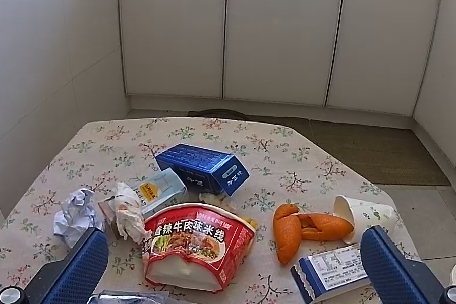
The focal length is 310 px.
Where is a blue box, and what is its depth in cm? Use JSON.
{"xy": [206, 166], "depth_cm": 42.4}
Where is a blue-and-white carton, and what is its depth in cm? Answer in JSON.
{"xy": [332, 272], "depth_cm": 33.2}
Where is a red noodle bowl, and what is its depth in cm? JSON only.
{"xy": [198, 244], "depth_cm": 31.4}
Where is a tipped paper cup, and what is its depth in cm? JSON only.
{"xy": [367, 211], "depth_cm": 39.1}
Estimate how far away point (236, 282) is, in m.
0.34
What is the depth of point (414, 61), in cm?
104.5
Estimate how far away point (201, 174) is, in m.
0.42
